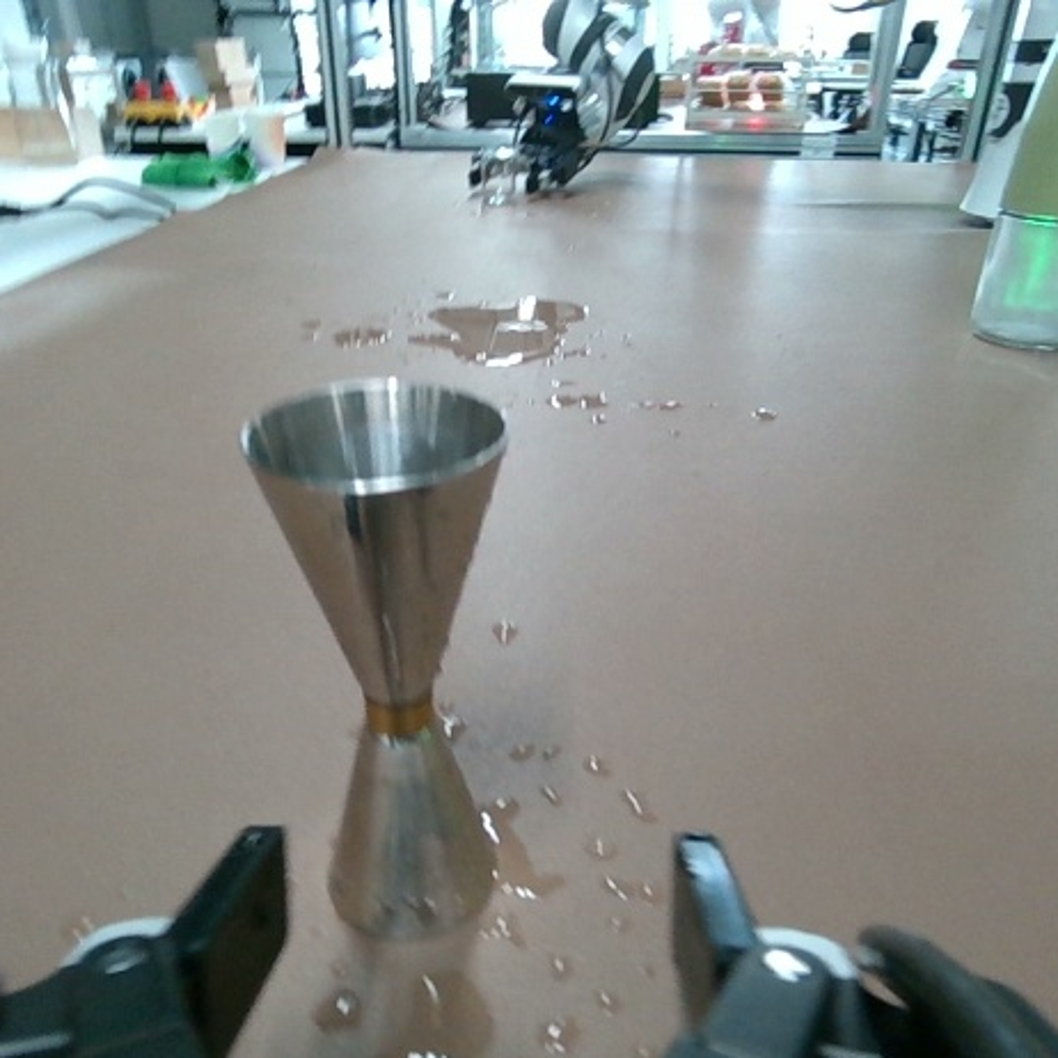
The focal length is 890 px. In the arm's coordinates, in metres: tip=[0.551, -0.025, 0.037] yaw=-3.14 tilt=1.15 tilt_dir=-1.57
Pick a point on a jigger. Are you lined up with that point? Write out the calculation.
Jigger: at (385, 656)
Spot straight below the gripper: (487, 1027)
Gap right in the picture: about -0.018 m
Gap up in the picture: about 0.029 m
Picture right, in the arm's axes = (cos(yaw), sin(yaw)) = (cos(-3.14), sin(-3.14)) = (-1.000, -0.002)
Picture up, in the arm's axes = (-sin(yaw), cos(yaw)) = (0.002, -1.000)
Move = gap right * picture right + gap up * picture up = -0.018 * (-1.000, -0.002) + 0.029 * (0.002, -1.000) = (0.018, -0.029) m
New position = tip + move = (0.551, -0.025) + (0.018, -0.029) = (0.569, -0.054) m
Distance to move = sqrt(0.018^2 + (-0.029)^2) = 0.034 m
Lined up (within 0.02 m)? 0.034 >= 0.02, so no
